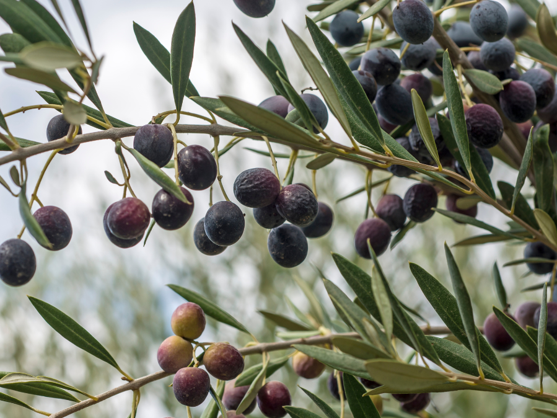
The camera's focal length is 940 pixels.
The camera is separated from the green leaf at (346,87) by 324 mm.
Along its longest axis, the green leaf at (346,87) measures 51 mm.
